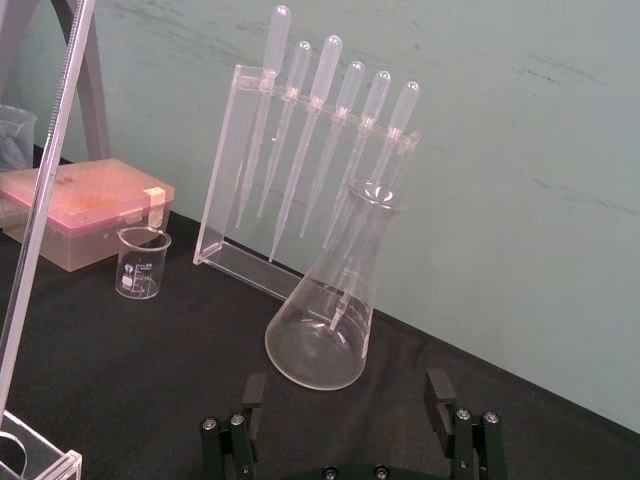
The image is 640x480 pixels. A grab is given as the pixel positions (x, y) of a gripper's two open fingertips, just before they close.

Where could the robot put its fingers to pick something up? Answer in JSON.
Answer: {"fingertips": [[100, 263], [178, 270]]}

